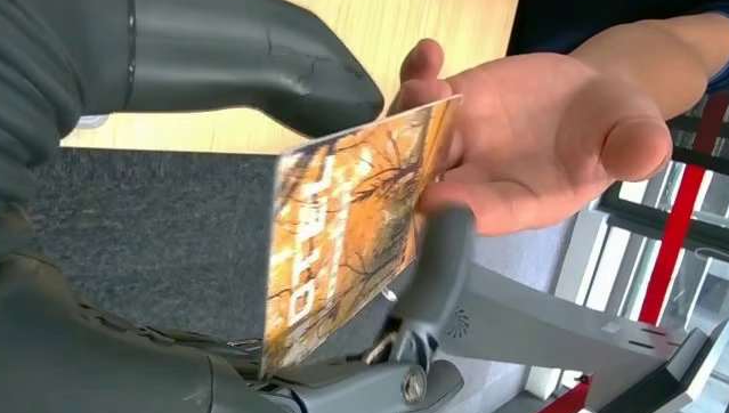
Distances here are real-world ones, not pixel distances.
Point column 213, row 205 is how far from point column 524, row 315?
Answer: 820 mm
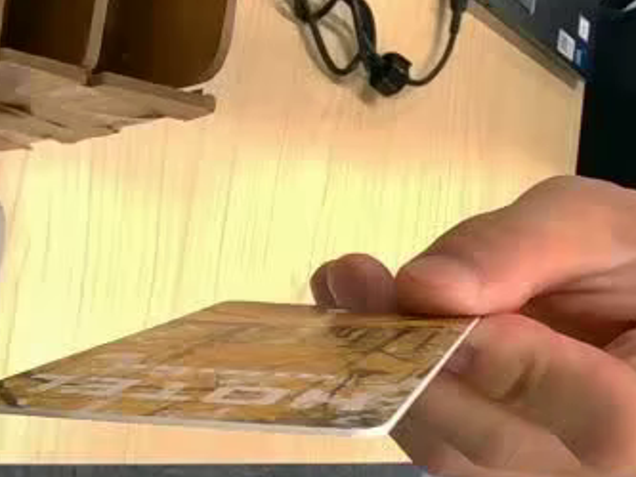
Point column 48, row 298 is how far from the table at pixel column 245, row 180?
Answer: 121 mm
